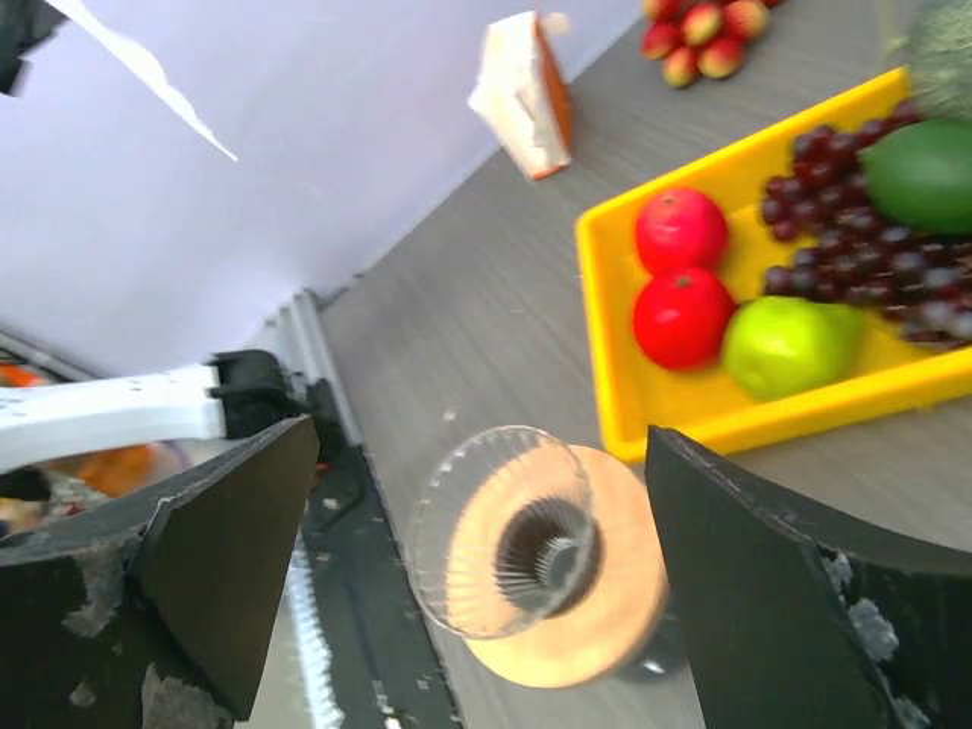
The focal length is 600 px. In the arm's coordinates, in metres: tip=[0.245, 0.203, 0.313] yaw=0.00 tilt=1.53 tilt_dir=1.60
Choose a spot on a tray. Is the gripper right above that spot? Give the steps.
Tray: at (896, 378)
Where the gripper would land: (738, 653)
Error right in the picture ≈ 0.126 m
Error up in the picture ≈ 0.114 m
Picture right, in the arm's axes = (cos(yaw), sin(yaw)) = (cos(0.00), sin(0.00)) = (1.000, 0.000)
Picture up, in the arm's axes = (-sin(yaw), cos(yaw)) = (0.000, 1.000)
Move = error right × picture right + error up × picture up = 0.126 × (1.000, 0.000) + 0.114 × (0.000, 1.000) = (0.126, 0.114) m
Target = tip + move = (0.245, 0.203) + (0.126, 0.114) = (0.371, 0.317) m
Distance to move = √(0.126² + 0.114²) = 0.170 m
Lined up (within 0.02 m)? 0.170 ≥ 0.02, so no
